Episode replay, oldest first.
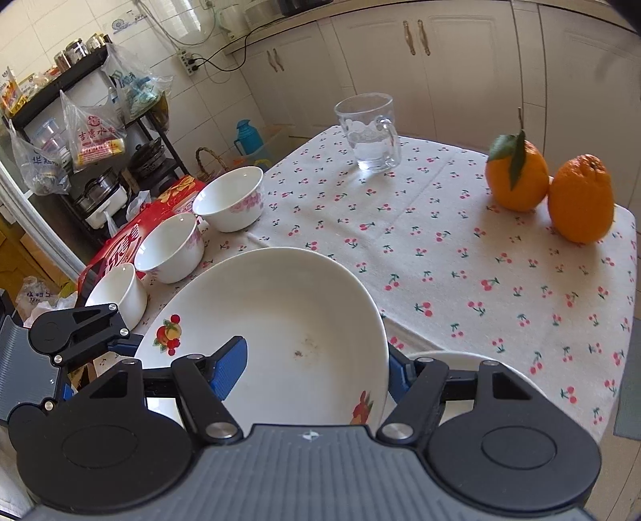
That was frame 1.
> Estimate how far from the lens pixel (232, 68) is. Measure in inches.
57.6 inches
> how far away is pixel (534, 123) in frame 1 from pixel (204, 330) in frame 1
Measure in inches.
42.4 inches
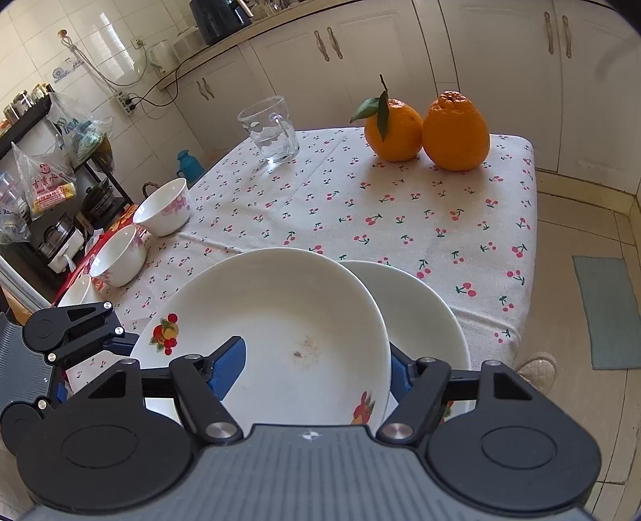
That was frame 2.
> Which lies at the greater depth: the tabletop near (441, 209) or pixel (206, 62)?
pixel (206, 62)
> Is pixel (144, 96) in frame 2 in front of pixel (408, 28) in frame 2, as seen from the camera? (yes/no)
no
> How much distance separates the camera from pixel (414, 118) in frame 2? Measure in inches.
11.8 inches
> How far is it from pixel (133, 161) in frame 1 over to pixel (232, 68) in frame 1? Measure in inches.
32.9 inches
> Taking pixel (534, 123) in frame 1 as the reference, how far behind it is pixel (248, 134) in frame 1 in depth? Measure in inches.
34.2 inches
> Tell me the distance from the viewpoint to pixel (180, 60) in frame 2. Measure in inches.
52.3 inches
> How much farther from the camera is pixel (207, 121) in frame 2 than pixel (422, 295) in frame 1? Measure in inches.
53.0 inches
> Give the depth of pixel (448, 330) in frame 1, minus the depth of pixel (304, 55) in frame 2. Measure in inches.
-29.2 inches
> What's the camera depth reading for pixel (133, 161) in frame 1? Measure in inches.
49.3 inches
